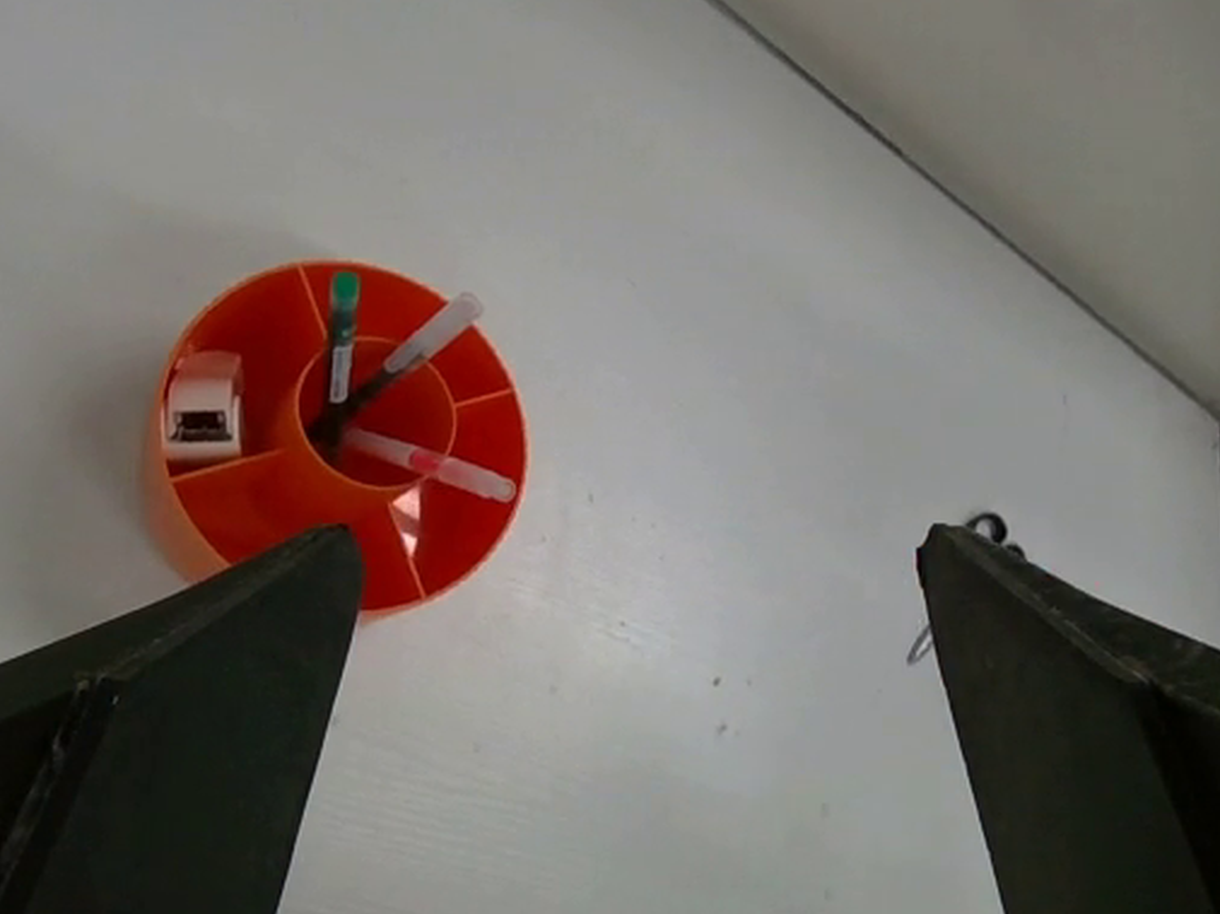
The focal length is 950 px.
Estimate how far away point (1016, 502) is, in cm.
76.4
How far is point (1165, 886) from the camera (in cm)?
7.7
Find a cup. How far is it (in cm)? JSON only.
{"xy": [261, 512], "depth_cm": 35.9}
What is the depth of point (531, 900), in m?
0.457
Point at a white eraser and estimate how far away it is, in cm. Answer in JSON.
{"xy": [201, 403], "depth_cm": 34.8}
